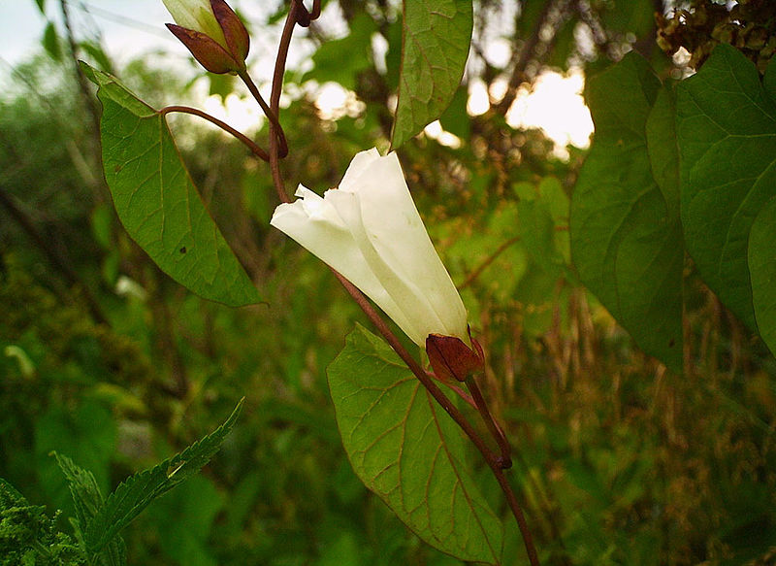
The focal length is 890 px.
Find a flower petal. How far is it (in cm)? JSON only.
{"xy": [403, 243], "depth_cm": 17.7}
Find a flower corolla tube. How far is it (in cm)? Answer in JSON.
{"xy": [378, 246], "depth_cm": 17.5}
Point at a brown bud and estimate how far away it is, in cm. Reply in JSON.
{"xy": [207, 50], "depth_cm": 19.8}
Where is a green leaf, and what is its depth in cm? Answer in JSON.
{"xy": [631, 208], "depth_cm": 22.6}
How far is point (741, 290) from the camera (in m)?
0.200
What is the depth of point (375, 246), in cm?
17.4
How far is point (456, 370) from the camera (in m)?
0.182
